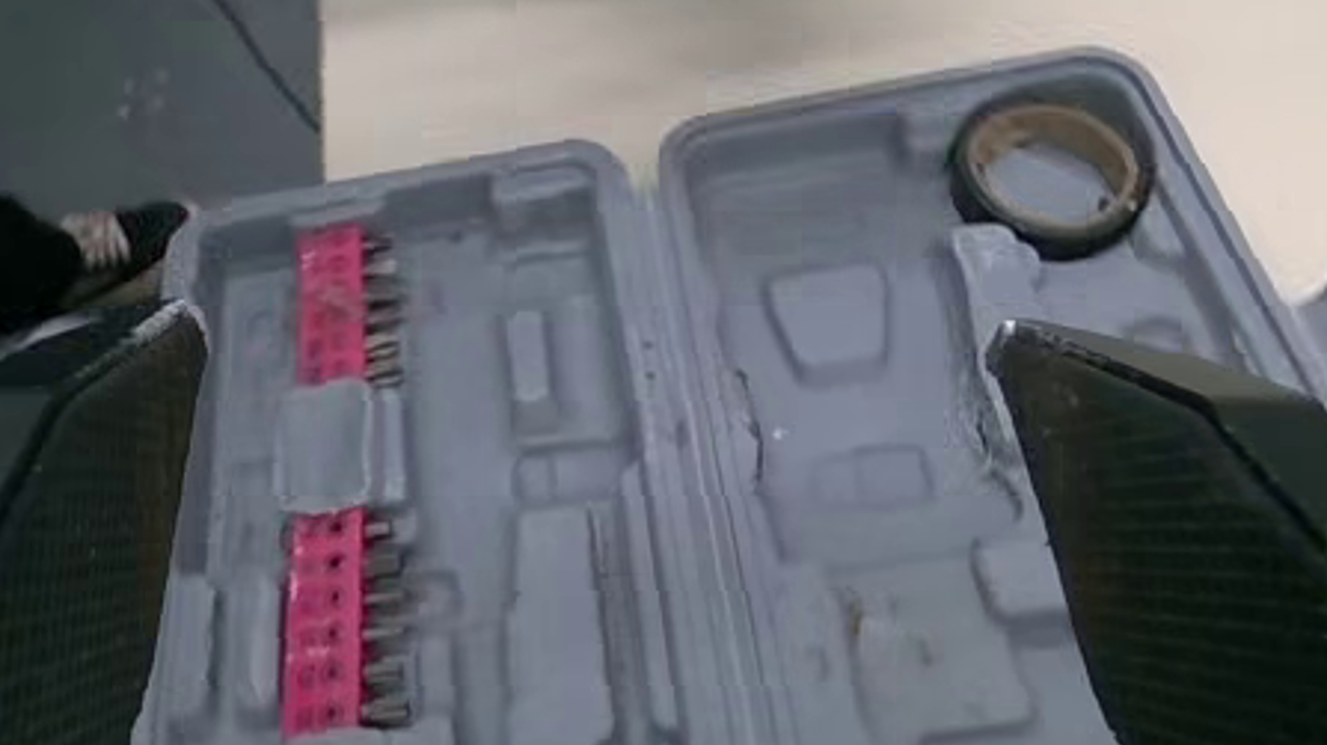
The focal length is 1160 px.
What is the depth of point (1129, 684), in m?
0.081
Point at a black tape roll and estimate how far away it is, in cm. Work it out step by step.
Pixel: (1082, 123)
Edges: (966, 122), (1143, 207)
Apparent size = sqrt((1143 - 966)^2 + (207 - 122)^2) = 196 px
Physical size: about 4.4 cm
Depth = focal length * physical size / apparent size = 1160 * 4.4 / 196 = 26.0 cm
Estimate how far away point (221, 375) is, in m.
0.290
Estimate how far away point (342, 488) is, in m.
0.252
